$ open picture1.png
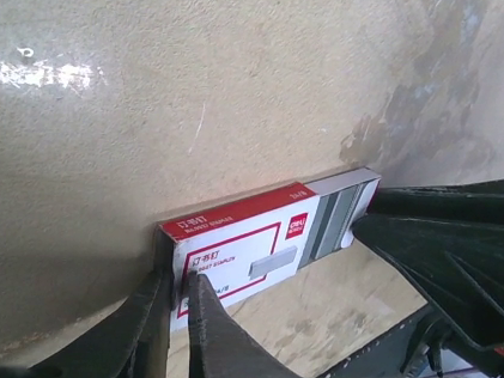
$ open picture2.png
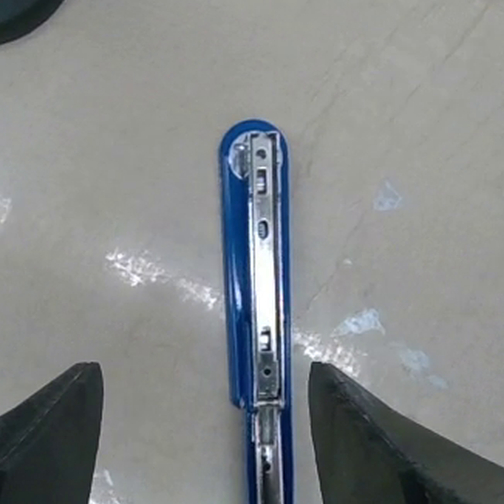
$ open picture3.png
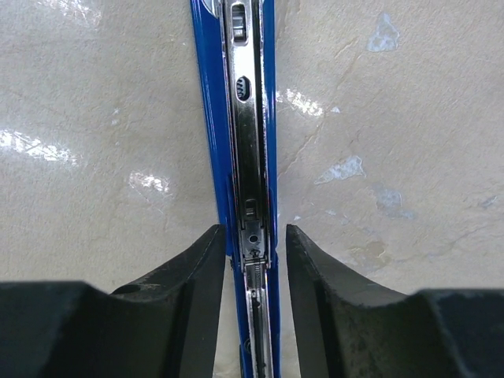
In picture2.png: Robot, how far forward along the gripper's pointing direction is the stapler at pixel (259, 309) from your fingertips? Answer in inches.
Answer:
4.3in or so.
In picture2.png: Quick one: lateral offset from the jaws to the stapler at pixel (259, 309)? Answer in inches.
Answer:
Should be 1.0in right.
